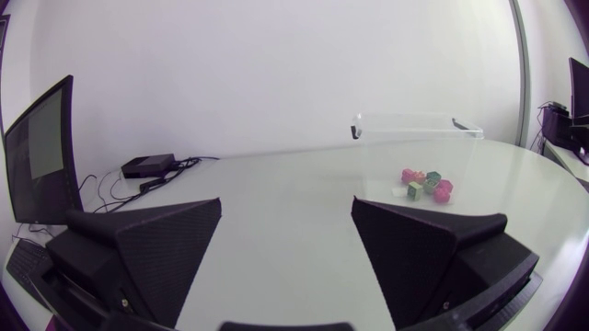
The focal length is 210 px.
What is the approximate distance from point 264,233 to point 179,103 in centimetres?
65.6

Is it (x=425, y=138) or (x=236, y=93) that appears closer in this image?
(x=425, y=138)

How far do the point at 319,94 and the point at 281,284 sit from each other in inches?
25.06

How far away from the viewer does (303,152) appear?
79.5cm

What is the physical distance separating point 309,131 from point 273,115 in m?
0.149

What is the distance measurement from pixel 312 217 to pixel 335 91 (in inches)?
19.34

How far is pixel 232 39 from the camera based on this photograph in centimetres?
67.8

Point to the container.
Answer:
(414,128)

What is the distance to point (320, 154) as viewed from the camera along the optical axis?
74.9 centimetres

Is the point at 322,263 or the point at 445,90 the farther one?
the point at 445,90

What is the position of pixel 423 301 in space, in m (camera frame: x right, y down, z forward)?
(0.044, 0.048, 0.042)

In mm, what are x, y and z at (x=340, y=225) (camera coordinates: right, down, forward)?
(106, 148, 380)

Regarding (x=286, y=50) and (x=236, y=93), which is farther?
(x=236, y=93)

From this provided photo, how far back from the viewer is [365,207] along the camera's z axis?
8.9 cm

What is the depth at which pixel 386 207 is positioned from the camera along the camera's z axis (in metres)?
0.075

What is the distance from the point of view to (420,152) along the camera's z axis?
0.328 metres

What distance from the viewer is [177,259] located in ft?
0.200

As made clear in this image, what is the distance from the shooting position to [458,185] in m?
0.335
